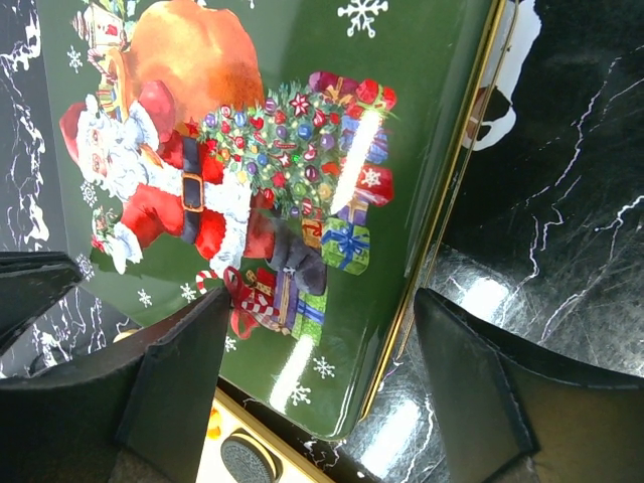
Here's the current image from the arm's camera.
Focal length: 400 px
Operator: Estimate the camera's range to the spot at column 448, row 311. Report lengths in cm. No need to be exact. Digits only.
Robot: 12
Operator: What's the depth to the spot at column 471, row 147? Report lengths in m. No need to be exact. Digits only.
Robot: 0.15
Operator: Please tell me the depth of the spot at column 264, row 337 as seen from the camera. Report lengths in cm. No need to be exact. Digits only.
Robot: 15
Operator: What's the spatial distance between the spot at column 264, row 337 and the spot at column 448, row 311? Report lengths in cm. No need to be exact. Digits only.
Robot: 7
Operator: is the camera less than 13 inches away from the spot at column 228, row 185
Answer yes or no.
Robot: yes
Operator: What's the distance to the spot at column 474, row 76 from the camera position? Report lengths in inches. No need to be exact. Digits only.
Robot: 4
